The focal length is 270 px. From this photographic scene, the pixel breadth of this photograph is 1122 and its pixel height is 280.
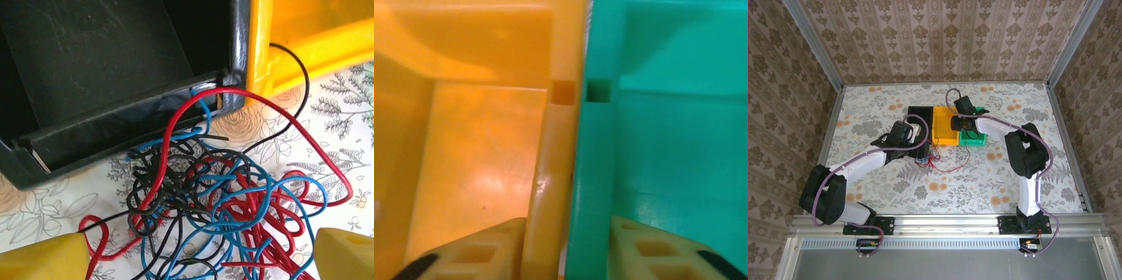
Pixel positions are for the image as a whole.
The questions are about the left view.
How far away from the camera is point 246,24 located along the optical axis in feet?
0.38

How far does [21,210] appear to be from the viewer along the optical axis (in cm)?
14.9

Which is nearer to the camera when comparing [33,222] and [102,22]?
[33,222]

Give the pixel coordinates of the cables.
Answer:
(226, 215)

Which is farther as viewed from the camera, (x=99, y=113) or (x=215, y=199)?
(x=215, y=199)

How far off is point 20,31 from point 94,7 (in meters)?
0.05

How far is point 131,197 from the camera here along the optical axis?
0.516ft

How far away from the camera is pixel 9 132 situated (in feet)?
0.38

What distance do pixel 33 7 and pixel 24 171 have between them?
0.351 feet

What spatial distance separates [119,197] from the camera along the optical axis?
0.522 feet

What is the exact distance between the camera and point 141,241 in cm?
15.7

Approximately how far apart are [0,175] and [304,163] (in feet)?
0.61

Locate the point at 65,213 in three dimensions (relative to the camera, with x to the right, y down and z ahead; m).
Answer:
(-0.069, 0.042, 0.152)

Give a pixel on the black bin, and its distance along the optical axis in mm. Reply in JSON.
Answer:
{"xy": [96, 55], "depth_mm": 169}

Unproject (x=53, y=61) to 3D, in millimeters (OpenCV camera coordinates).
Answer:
(-80, -47, 164)

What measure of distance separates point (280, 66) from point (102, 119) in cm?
9.8

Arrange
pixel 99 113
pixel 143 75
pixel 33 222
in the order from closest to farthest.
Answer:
pixel 99 113 → pixel 33 222 → pixel 143 75

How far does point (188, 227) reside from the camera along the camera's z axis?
163 mm

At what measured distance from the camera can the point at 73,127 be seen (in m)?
0.11
